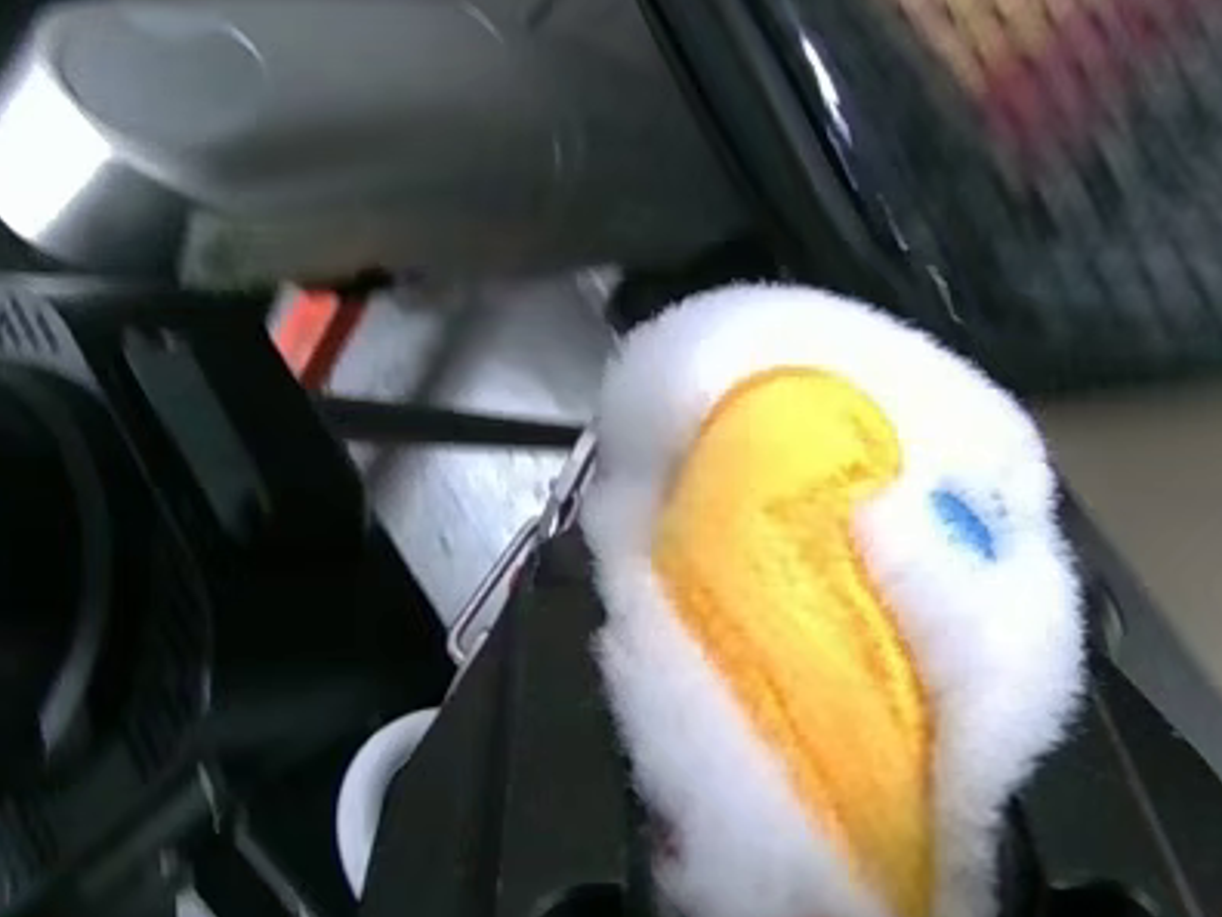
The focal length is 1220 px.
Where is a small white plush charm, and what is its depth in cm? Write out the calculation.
Location: (840, 646)
Endpoints: (625, 741), (1066, 721)
Size in the image = sqrt((1066 - 625)^2 + (741 - 721)^2) = 441 px
Actual size ≈ 2.4 cm
Distance from the camera = focal length * actual size / size in the image = 1220 * 2.4 / 441 = 6.6 cm
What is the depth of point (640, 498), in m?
0.076
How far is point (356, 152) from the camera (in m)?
0.366
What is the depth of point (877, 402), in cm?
7.1
